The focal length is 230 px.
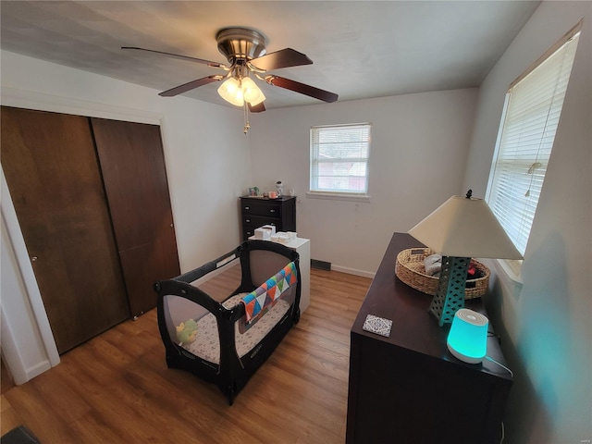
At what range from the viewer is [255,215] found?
136 inches

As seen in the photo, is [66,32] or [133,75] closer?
[66,32]

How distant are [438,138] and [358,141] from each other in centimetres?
91

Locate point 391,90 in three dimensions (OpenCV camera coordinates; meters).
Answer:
(1.03, -1.42, 2.47)

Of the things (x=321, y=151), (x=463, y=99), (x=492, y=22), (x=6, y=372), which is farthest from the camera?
(x=321, y=151)

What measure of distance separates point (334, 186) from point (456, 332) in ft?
8.57

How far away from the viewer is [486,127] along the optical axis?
6.33 feet

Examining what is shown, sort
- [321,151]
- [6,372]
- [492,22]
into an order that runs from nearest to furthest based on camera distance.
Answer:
[492,22], [6,372], [321,151]

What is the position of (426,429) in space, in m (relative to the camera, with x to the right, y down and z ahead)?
(0.53, 0.84, 0.93)

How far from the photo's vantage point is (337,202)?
129 inches

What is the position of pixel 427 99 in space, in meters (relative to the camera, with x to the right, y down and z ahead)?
(1.47, -1.37, 2.56)

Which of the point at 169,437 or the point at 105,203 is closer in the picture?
the point at 169,437

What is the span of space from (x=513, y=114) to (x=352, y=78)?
124 cm

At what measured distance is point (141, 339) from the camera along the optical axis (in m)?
2.12

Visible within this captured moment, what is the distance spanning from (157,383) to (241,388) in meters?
0.63

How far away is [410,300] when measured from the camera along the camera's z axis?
119 cm

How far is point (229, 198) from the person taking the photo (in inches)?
138

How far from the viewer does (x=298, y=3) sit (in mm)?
1079

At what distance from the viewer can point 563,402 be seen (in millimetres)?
653

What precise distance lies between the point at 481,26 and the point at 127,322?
143 inches

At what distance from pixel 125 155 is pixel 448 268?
2.74 metres

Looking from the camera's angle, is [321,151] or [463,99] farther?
[321,151]

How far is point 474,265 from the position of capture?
136 cm
